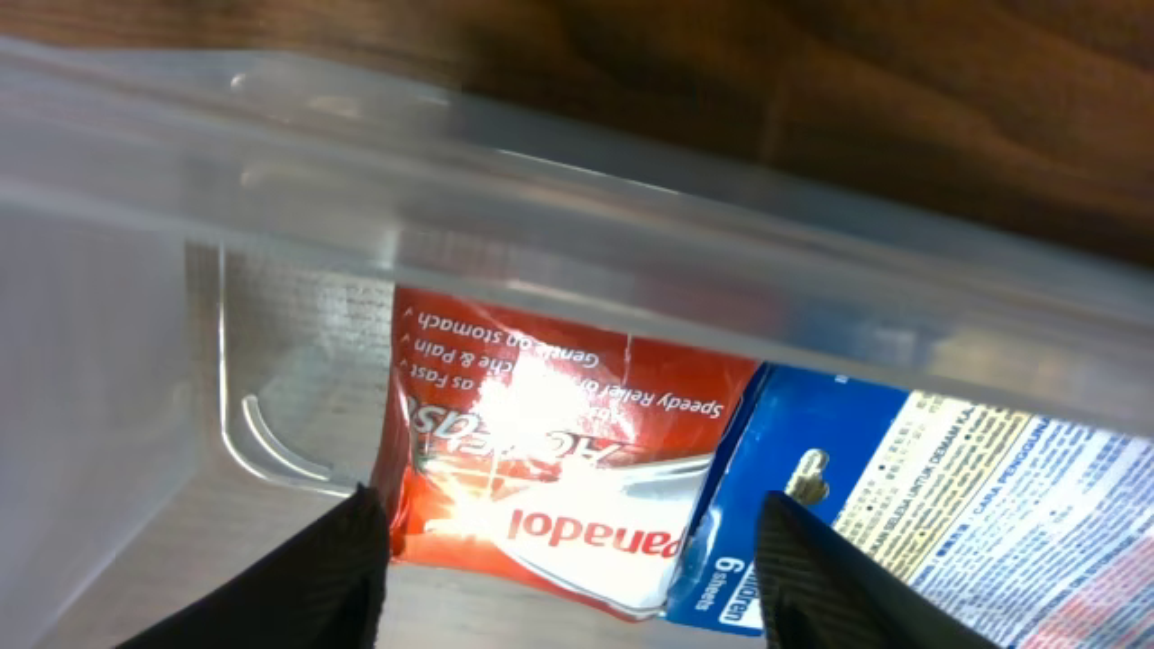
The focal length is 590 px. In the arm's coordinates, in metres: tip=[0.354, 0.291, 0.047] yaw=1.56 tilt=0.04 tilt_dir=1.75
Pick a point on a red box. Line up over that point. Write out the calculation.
Red box: pixel (543, 471)
Where the gripper would land: (567, 472)
Offset right in the image ≈ -0.004 m
Offset up in the image ≈ 0.000 m
Image right, in the arm's axes = (cos(yaw), sin(yaw)) = (cos(1.56), sin(1.56)) = (0.011, 1.000)
Image up, in the arm's axes = (-sin(yaw), cos(yaw)) = (-1.000, 0.011)
Move = offset right × image right + offset up × image up = -0.004 × (0.011, 1.000) + 0.000 × (-1.000, 0.011) = (0.000, -0.004) m
New position = tip + move = (0.354, 0.291) + (0.000, -0.004) = (0.354, 0.287) m
Length of the move = √(0.000² + (-0.004)²) = 0.004 m
Lined up before the move (within 0.02 m)? 0.004 < 0.02, so yes
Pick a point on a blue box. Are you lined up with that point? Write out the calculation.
Blue box: pixel (938, 505)
Where the gripper would land: (567, 472)
Offset right in the image ≈ 0.086 m
Offset up in the image ≈ -0.023 m
Image right, in the arm's axes = (cos(yaw), sin(yaw)) = (cos(1.56), sin(1.56)) = (0.011, 1.000)
Image up, in the arm's axes = (-sin(yaw), cos(yaw)) = (-1.000, 0.011)
Move = offset right × image right + offset up × image up = 0.086 × (0.011, 1.000) + (-0.023) × (-1.000, 0.011) = (0.024, 0.086) m
New position = tip + move = (0.354, 0.291) + (0.024, 0.086) = (0.378, 0.377) m
Length of the move = √(0.024² + 0.086²) = 0.089 m
Lined up (within 0.02 m)? 0.089 ≥ 0.02, so no
